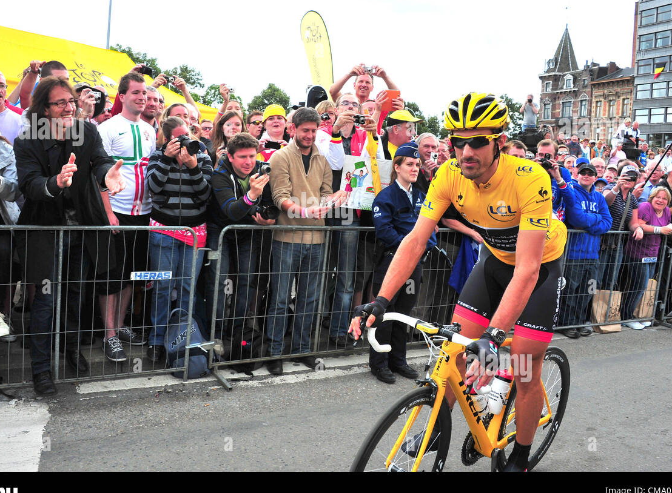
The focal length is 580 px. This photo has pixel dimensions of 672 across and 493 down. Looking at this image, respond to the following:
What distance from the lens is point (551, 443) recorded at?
4.18 metres

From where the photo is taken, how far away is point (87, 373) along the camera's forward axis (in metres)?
4.92

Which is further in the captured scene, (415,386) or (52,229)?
(415,386)

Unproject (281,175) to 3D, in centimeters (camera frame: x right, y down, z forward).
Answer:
(-53, -69, 552)

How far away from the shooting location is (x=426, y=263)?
21.1 feet

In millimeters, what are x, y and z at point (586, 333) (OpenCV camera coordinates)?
(3434, 1193, 8026)

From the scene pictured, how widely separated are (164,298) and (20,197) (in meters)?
1.51

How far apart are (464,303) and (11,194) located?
142 inches

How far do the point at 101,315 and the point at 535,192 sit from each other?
393cm

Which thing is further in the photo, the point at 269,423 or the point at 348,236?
the point at 348,236

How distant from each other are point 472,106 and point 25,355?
4473mm

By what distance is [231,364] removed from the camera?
17.9 ft

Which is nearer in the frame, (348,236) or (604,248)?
(348,236)

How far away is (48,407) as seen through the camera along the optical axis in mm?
4300

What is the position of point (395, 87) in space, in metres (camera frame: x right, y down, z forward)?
(0.76, -2.04, 7.37)

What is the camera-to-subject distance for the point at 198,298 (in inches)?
217

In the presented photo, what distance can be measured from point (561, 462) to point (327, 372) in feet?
7.44

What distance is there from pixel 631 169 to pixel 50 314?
25.8ft

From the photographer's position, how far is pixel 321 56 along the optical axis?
827 cm

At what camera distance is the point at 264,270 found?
5.60 m

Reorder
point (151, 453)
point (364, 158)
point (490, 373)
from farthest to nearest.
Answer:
point (364, 158), point (151, 453), point (490, 373)

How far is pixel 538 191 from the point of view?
3140mm

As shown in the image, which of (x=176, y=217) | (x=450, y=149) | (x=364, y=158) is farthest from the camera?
(x=450, y=149)
